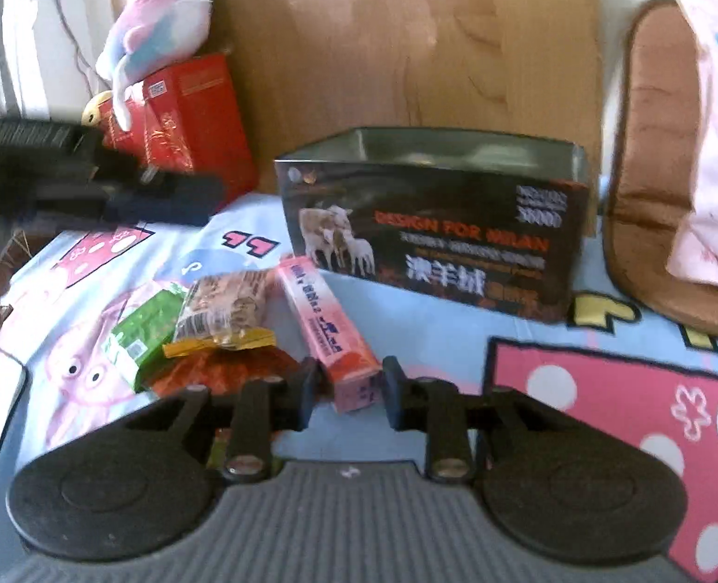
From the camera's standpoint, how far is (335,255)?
0.770ft

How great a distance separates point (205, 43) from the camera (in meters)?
0.35

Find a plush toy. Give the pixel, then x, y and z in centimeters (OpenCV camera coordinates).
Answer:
(156,27), at (-21.5, -28.3, 24.1)

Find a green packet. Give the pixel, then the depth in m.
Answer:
[142,334], 0.186 m

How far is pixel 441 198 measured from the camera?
172mm

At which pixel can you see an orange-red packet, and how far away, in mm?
(227,371), 163 mm

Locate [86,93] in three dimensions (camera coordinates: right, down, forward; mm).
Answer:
(-584, -426, 478)

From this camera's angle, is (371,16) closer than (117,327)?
No

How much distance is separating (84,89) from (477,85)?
30.23 inches

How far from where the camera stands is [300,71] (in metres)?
0.33

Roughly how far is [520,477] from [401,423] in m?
0.04

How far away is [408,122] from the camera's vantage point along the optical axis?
0.32 meters

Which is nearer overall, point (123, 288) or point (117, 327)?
point (117, 327)

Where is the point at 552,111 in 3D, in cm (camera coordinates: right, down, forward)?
(17.1, -15.6, 24.1)

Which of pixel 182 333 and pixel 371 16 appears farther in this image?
pixel 371 16

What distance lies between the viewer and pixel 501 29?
0.21 m

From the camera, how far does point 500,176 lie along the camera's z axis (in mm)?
150

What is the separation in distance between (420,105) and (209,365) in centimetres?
29.0

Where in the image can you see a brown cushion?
[654,170]

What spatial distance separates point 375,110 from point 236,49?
20.8 centimetres

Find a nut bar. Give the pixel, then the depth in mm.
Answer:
(222, 305), 180 mm

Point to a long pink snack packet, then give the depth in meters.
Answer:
(331, 332), 0.146 meters

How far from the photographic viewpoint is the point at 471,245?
0.18 m
